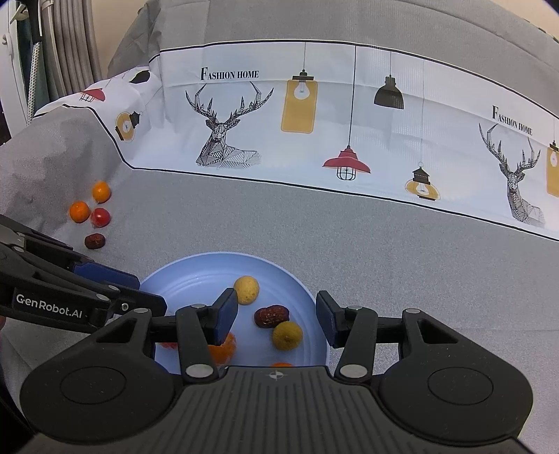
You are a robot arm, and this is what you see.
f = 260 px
[INFO] farther object (pixel (164, 323) | pixel (144, 29)): pixel (144, 29)
[INFO] pixel (332, 267) camera distance: 28.9 centimetres
[INFO] pixel (78, 87) camera range: 62.3 centimetres
[INFO] estimated depth of pixel (398, 388): 4.7 centimetres
[INFO] more distant of pixel (122, 228) / pixel (463, 395): pixel (122, 228)
[INFO] distance pixel (78, 87) to pixel (398, 388): 110.7 centimetres
